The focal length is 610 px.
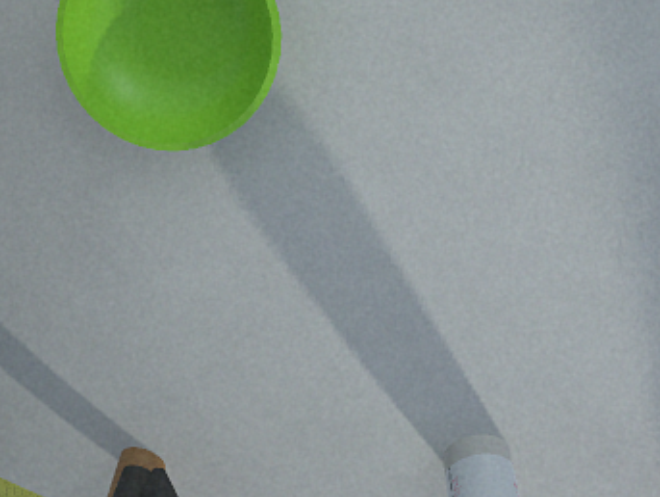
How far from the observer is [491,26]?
0.215m

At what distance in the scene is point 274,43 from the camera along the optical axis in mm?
200

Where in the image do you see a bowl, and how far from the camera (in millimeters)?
(168, 33), 221 millimeters

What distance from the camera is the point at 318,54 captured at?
0.743 feet

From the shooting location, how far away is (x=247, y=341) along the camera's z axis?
0.310 metres

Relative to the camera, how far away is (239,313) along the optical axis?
30.0cm

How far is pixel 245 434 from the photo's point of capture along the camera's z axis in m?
0.352

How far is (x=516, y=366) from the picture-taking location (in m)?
0.311
